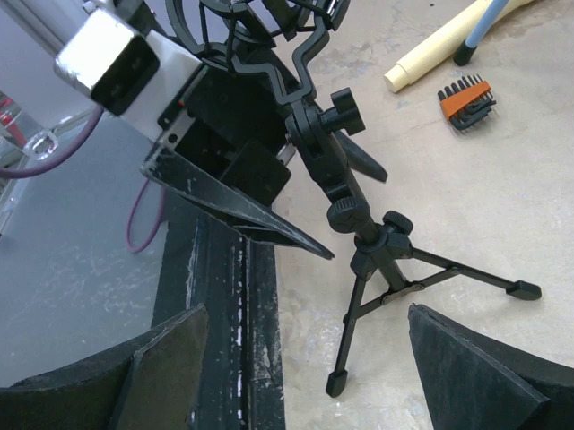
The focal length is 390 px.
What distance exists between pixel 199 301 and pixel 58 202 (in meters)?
0.447

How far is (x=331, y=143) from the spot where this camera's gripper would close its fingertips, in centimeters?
8.1

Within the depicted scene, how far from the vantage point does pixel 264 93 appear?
0.257 metres

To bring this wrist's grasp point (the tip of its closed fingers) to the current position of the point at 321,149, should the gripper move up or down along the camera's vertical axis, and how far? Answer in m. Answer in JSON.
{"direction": "up", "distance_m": 0.069}

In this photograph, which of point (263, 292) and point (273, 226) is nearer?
point (273, 226)

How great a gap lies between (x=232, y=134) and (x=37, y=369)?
0.416m

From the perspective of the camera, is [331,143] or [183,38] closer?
[331,143]

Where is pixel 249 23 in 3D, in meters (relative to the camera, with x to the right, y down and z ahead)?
(-0.020, -0.106, 0.218)

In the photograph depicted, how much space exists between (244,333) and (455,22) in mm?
415

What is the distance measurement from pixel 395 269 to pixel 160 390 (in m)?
0.198

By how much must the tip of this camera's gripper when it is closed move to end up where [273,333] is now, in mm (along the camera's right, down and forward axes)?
(-20, 72, 215)

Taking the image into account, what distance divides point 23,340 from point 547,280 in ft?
1.979

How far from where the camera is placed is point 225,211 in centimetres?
24.2

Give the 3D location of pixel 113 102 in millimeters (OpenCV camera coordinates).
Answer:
(-92, -60, 213)

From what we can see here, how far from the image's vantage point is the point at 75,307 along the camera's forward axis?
511 mm

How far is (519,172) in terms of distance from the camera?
0.332 m

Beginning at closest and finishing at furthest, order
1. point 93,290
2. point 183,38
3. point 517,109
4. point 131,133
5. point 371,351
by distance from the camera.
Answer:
point 183,38 → point 371,351 → point 517,109 → point 93,290 → point 131,133

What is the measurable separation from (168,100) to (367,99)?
1.041 feet

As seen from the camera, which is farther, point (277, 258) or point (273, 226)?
point (277, 258)

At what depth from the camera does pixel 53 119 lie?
93.0cm

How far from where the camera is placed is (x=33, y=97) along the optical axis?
2.914ft

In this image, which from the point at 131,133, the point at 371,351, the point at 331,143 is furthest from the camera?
the point at 131,133

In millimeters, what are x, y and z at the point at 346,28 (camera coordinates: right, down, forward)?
(95, -298, 616)

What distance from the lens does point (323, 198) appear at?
16.89 inches

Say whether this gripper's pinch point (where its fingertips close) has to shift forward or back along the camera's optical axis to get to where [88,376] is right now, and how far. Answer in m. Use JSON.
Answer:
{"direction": "back", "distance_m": 0.069}

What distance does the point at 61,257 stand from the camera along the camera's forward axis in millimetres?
601

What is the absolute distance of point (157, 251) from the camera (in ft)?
1.639
